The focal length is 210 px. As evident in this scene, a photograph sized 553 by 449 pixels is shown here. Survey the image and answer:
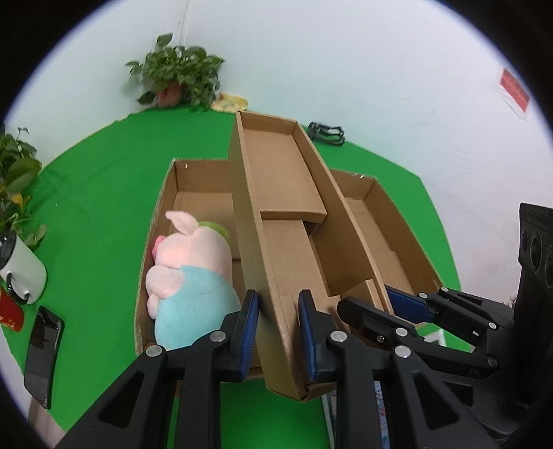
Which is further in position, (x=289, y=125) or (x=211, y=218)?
(x=211, y=218)

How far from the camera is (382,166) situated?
80.1cm

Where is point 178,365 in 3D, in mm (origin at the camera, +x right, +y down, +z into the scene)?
(-37, 48, 63)

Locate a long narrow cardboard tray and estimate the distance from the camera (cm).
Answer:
[287, 207], 18.8 cm

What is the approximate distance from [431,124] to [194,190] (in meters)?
1.019

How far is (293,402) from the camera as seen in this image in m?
0.211

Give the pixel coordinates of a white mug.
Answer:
(21, 273)

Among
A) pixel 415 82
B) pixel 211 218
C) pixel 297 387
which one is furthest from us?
pixel 415 82

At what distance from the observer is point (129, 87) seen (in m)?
0.639

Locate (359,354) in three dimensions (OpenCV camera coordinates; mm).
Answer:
(29, 42, 65)

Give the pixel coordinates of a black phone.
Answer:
(43,349)

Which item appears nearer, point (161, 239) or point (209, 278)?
point (209, 278)

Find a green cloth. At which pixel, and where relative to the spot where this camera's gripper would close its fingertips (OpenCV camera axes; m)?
[97, 193], offset (-0.437, -0.142, 0.238)

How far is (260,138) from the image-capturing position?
248 mm

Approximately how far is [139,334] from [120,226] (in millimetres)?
270

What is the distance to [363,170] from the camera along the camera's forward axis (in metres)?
0.702

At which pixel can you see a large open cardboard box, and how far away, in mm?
(397, 242), 405 mm

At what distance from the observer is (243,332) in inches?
3.21

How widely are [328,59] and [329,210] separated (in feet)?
2.988

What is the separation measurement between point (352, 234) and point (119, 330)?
1.036ft

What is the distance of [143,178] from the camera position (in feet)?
1.418

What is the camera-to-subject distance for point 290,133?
0.265 metres
